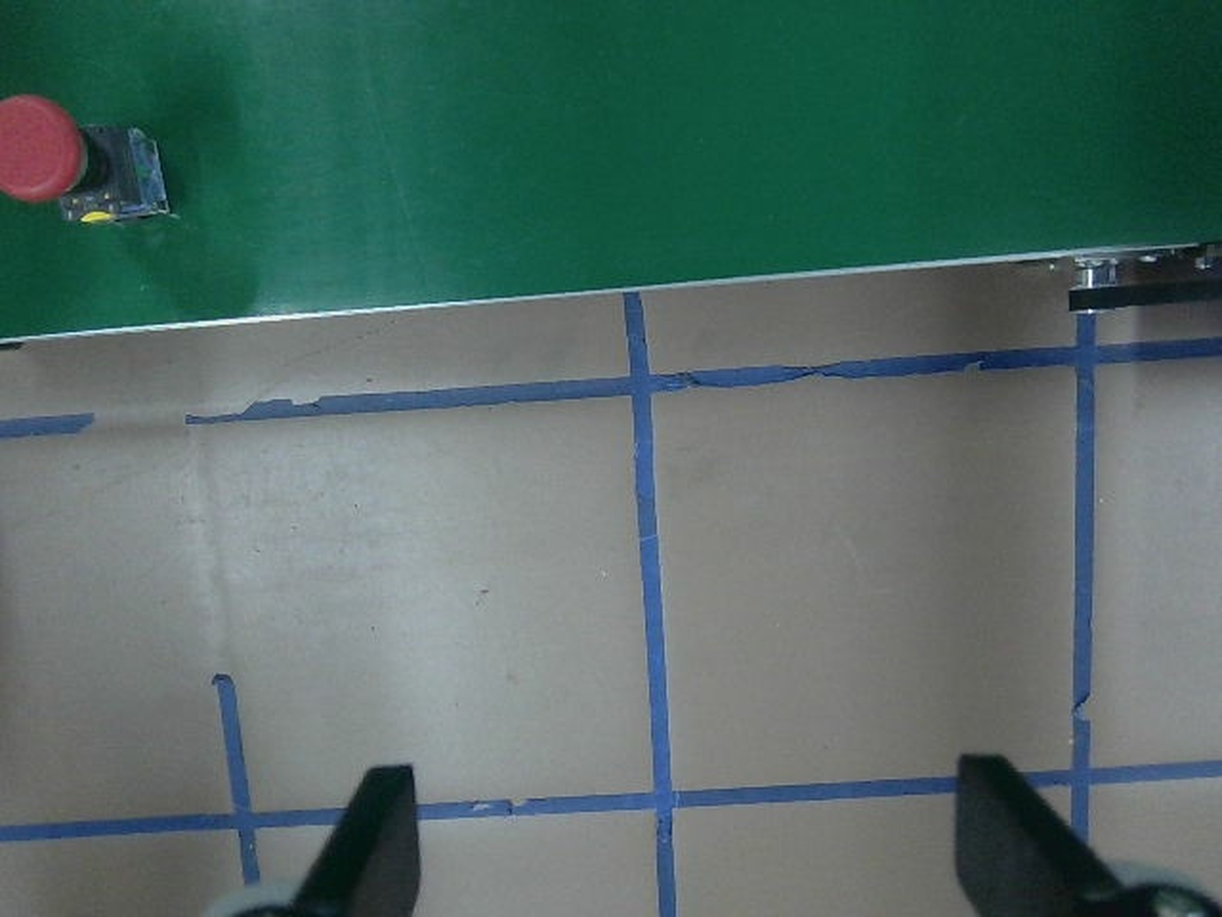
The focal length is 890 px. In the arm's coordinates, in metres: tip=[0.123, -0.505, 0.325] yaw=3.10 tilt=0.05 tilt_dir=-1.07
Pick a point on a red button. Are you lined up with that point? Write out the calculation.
Red button: pixel (41, 134)
Spot straight below the gripper: (653, 519)
Offset right in the image ≈ -0.233 m
Offset up in the image ≈ 0.174 m
Image right, in the arm's axes = (cos(yaw), sin(yaw)) = (cos(3.10), sin(3.10)) = (-0.999, 0.042)
Image up, in the arm's axes = (-sin(yaw), cos(yaw)) = (-0.042, -0.999)
Move = offset right × image right + offset up × image up = -0.233 × (-0.999, 0.042) + 0.174 × (-0.042, -0.999) = (0.225, -0.184) m
Goal = tip + move = (0.123, -0.505) + (0.225, -0.184) = (0.348, -0.689) m
Distance to move = √(0.225² + (-0.184)²) = 0.291 m
Lined up (within 0.02 m)? 0.291 ≥ 0.02, so no
